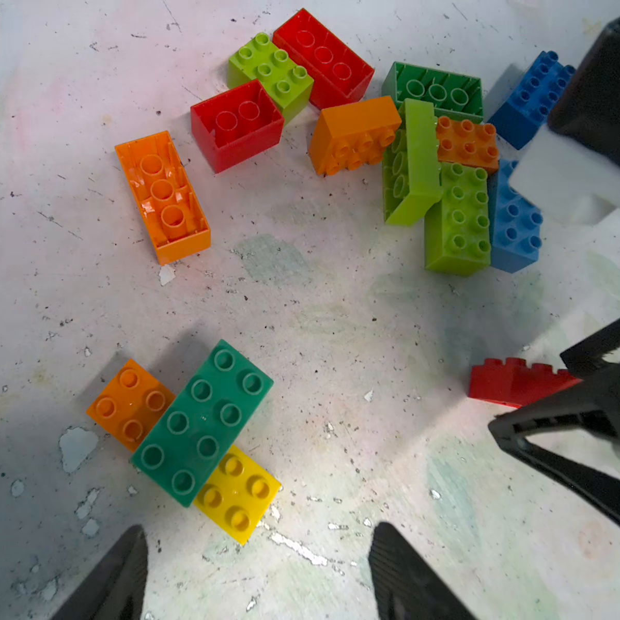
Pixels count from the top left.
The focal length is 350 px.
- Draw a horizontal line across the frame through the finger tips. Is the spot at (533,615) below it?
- Yes.
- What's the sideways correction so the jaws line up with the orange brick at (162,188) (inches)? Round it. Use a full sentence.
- To be in line with the orange brick at (162,188), the fingertips should slide 2 in left.
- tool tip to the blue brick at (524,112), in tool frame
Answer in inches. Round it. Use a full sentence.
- The arm brings its fingertips to the blue brick at (524,112) by translating the gripper 7 in right, 4 in up and 9 in forward.
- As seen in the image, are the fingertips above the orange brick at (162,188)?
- No.
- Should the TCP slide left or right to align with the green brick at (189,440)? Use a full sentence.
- The green brick at (189,440) lies to the gripper's left.
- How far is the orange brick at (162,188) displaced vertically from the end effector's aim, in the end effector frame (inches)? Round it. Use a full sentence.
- In the wrist view, the vertical jog that puts the tool tip in line with the orange brick at (162,188) is 3 in up.
